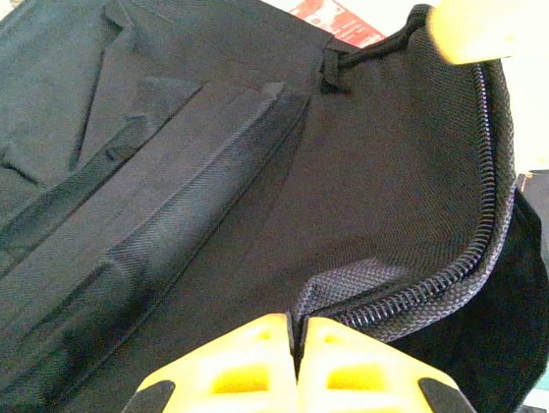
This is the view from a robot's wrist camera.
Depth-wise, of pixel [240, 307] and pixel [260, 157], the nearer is pixel [240, 307].
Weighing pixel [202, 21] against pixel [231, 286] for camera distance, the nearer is pixel [231, 286].
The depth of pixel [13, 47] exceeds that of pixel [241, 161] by 1.6 inches.
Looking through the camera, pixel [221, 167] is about 8.9 inches away.
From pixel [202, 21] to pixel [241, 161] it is 5.3 inches.
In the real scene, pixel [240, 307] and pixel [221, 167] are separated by 3.2 inches, point to point.
